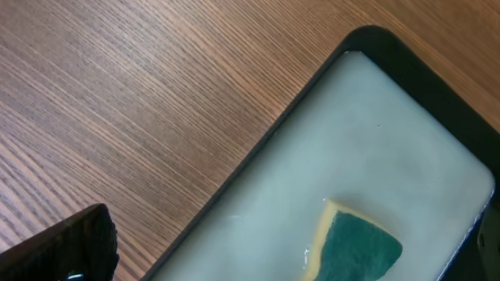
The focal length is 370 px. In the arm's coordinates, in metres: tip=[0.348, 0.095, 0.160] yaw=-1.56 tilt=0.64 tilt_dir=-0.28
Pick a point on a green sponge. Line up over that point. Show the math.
Green sponge: pixel (357, 249)
Spot straight below the gripper: (247, 177)
Offset right in the image ≈ 0.071 m
Offset up in the image ≈ -0.045 m
Image right, in the arm's axes = (cos(yaw), sin(yaw)) = (cos(-1.56), sin(-1.56)) = (0.011, -1.000)
Image up, in the arm's axes = (-sin(yaw), cos(yaw)) = (1.000, 0.011)
Move = offset right * image right + offset up * image up = 0.071 * (0.011, -1.000) + (-0.045) * (1.000, 0.011) = (-0.044, -0.071) m
Target = tip + move = (0.348, 0.095) + (-0.044, -0.071) = (0.304, 0.024) m
Distance to move = sqrt((-0.044)^2 + (-0.071)^2) = 0.084 m
Lined up to begin with (within 0.02 m)? 0.084 >= 0.02, so no
